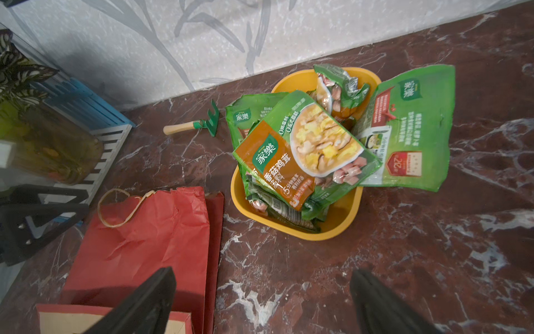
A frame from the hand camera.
If the packet at <403, 128> were slid sideways to the nearer side edge of the photo, which edge would it reach, left or right?
Right
Scanning the image from right to left, would you reach the packet at <403, 128> before or after the gripper?
Before
Which side should I shove the bag at <164, 235> from, left or right, so it slides out of the frame across the more distant side edge?
Left
